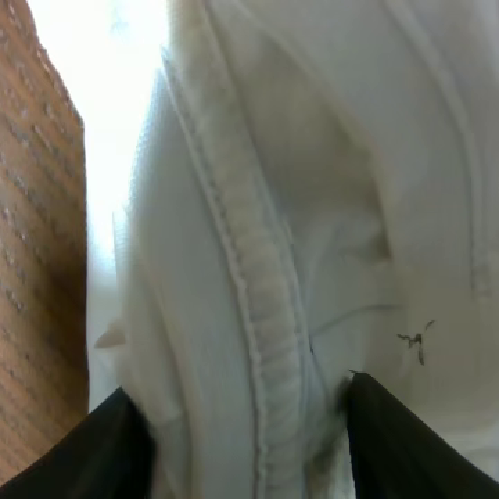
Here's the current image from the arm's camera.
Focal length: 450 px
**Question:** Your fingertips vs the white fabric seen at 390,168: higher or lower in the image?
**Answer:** Lower.

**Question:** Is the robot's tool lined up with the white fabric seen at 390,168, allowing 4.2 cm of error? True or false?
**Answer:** False.

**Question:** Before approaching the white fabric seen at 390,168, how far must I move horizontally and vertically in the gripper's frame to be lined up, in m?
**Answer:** Right 0.028 m; up 0.049 m.

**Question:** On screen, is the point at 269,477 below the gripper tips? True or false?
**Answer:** True.

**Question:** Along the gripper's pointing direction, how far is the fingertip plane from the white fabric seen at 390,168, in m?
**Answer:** 0.014 m.

